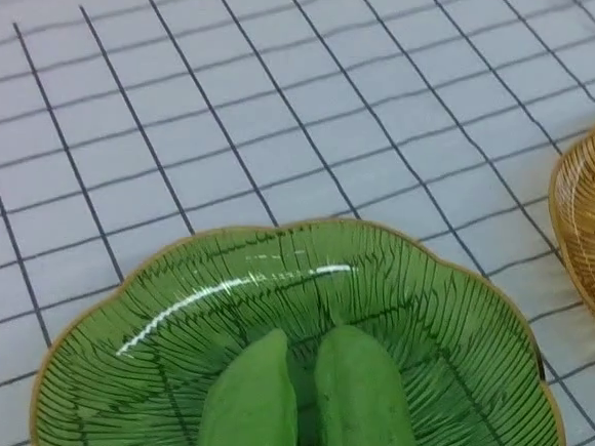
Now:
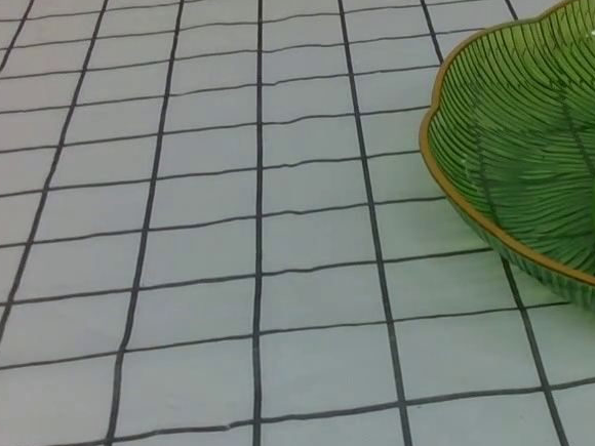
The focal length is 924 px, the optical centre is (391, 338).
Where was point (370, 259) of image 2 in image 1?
out of view
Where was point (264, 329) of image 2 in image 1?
out of view
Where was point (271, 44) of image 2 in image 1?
out of view
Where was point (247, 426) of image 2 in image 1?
out of view
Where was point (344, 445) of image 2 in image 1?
out of view
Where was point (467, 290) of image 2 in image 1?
out of view
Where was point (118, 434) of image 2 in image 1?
out of view
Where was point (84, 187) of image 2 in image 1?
out of view
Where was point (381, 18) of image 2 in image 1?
out of view
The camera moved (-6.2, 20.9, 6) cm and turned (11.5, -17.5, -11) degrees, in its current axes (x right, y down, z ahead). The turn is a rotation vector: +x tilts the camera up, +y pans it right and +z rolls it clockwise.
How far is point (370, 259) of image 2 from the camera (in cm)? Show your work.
Same point in image 1: out of view, so can't triangulate
Depth ~ 36.0 cm
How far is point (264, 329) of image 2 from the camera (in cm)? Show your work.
Same point in image 1: out of view, so can't triangulate
Depth ~ 33.4 cm
